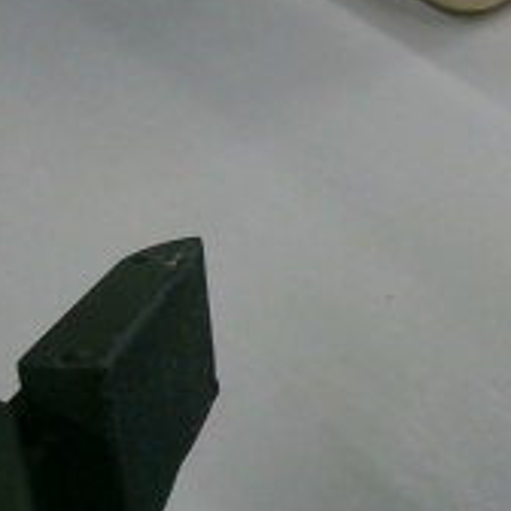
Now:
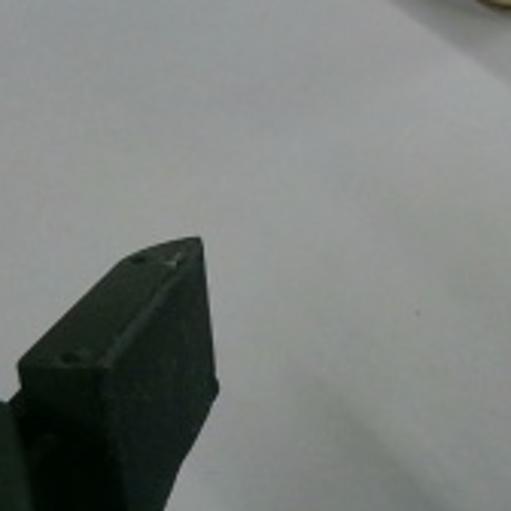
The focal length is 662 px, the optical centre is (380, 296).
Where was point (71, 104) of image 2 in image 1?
[49, 122]
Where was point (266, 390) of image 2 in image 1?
[246, 377]
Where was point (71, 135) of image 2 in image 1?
[51, 150]
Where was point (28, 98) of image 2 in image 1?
[8, 118]
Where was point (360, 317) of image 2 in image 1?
[333, 306]
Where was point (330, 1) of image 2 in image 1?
[294, 15]
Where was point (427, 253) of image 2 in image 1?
[395, 244]
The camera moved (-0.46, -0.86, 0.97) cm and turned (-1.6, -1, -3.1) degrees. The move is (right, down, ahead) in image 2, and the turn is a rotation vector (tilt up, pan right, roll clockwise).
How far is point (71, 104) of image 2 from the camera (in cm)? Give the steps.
Match in image 1: (49, 122)
Lens distortion: small
Corrected for the turn = (49, 122) rotated by (1.6, 1, 3.1) degrees = (71, 86)
Parallax in y = 86 - 104 = -18 px
Pixels from centre = 86 - 296 = -210 px
Depth = (focal length * move down - pixels from centre * move ahead) / parallax = (662 * (-0.86) - (-210) * 0.97) / (-18) = (-569.32 - (-203.7)) / (-18) = -365.62 / (-18) = 20.3 cm
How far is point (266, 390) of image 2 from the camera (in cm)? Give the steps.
Match in image 1: (246, 377)
Lens distortion: small
Corrected for the turn = (246, 377) rotated by (1.6, 1, 3.1) degrees = (255, 351)
Parallax in y = 351 - 390 = -39 px
Pixels from centre = 351 - 296 = 55 px
Depth = (focal length * move down - pixels from centre * move ahead) / parallax = (662 * (-0.86) - 55 * 0.97) / (-39) = (-569.32 - 53.35) / (-39) = -622.67 / (-39) = 16.0 cm
